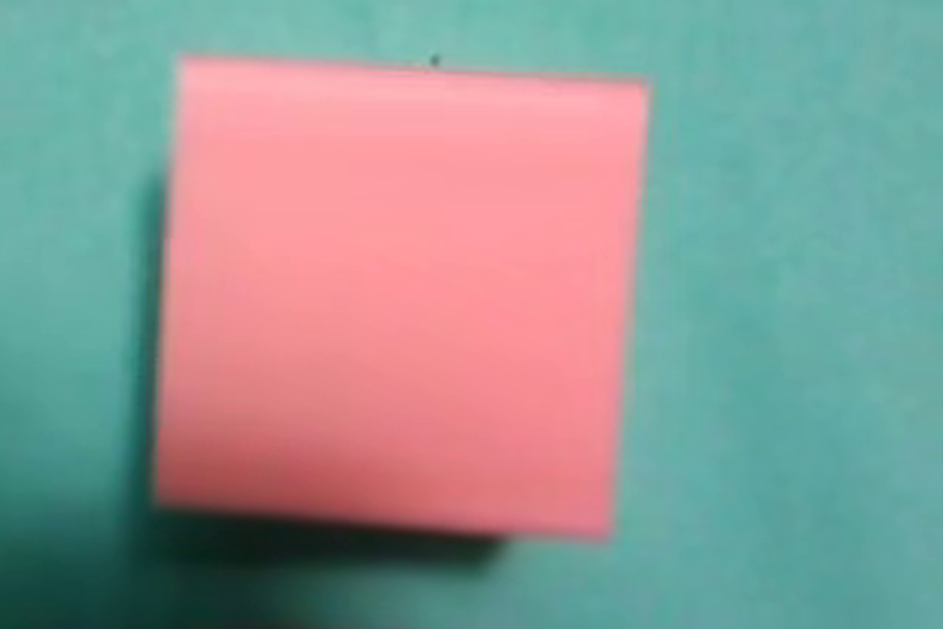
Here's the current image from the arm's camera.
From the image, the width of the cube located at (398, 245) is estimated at 30 mm.
